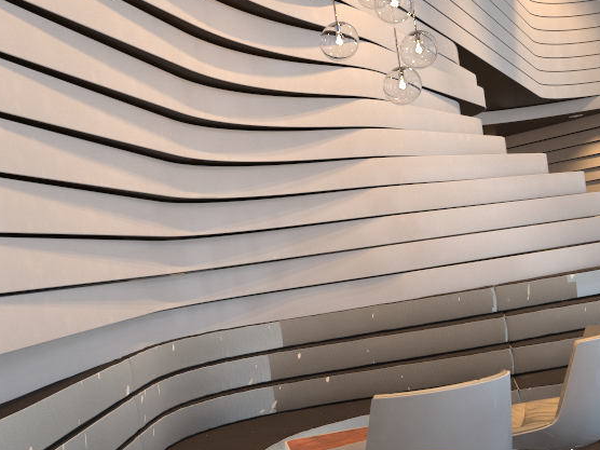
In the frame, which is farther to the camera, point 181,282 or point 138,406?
point 181,282

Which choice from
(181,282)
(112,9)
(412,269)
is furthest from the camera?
(412,269)

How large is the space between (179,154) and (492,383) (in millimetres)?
1973

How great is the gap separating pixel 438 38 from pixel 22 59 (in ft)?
17.0

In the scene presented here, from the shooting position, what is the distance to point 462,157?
6557 millimetres

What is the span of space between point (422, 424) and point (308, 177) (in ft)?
8.71

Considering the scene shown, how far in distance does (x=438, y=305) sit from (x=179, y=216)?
1921 millimetres

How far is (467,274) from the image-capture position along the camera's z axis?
6110 millimetres

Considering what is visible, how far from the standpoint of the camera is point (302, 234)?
221 inches

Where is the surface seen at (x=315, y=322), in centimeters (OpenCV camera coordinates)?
(9, 58, 568)

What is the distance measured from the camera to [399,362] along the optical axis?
5.72m

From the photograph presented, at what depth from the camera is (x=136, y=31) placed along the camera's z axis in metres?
3.83

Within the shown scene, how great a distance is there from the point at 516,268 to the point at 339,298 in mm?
1303

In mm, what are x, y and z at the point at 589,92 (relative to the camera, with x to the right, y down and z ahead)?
(3863, -1757, 13079)

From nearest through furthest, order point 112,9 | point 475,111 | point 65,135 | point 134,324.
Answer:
point 65,135 < point 112,9 < point 134,324 < point 475,111

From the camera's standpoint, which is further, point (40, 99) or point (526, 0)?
point (526, 0)

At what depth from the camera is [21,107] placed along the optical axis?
117 inches

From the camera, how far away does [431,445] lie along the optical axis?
3.11 m

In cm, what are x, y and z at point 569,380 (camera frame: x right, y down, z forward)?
(110, 64, 393)

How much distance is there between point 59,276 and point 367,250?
281 cm

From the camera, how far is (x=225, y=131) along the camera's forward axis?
5008mm

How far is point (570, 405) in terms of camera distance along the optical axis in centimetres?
393

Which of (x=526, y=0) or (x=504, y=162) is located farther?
(x=526, y=0)
